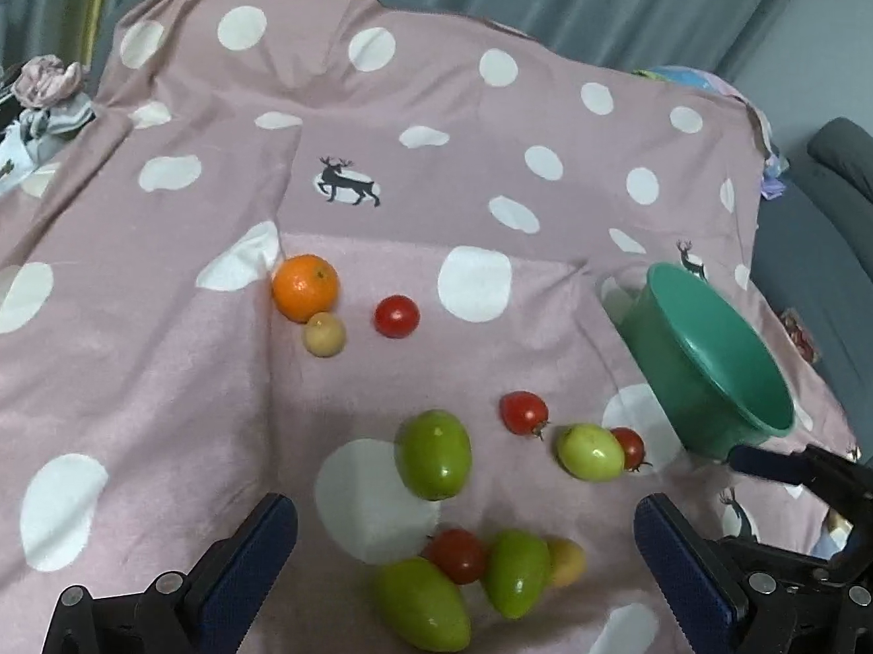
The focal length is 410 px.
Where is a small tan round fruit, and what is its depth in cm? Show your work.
Position in the image: (325, 334)
Opposite edges: (324, 312), (324, 357)
Size in pixels = 357 - 312 = 45 px
Physical size ≈ 2.7 cm
Distance = focal length × physical size / size in pixels = 410 × 2.7 / 45 = 24.6 cm
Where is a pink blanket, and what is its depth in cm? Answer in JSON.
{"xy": [131, 390], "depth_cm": 16.8}
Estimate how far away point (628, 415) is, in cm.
29.4
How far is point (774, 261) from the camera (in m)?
0.68
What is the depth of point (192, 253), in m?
0.24
